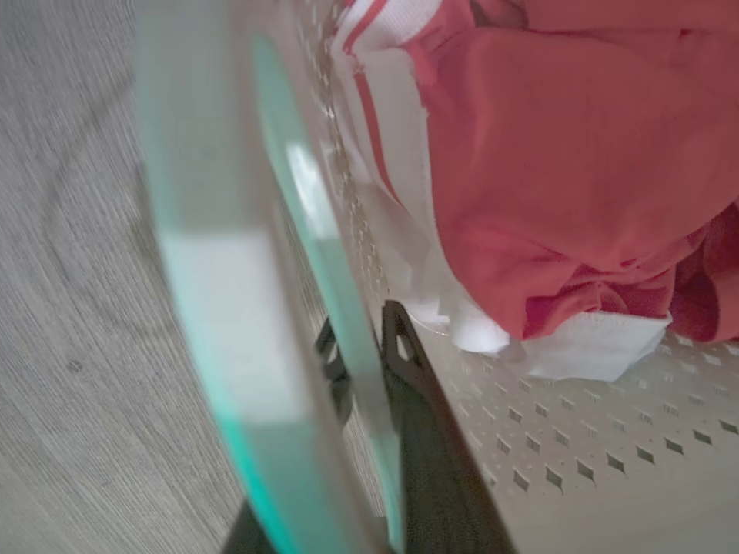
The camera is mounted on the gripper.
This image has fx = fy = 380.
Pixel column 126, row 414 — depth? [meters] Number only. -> 0.274
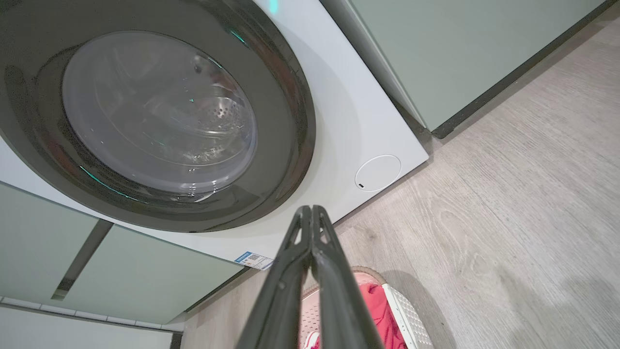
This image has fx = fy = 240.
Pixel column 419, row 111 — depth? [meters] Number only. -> 0.496
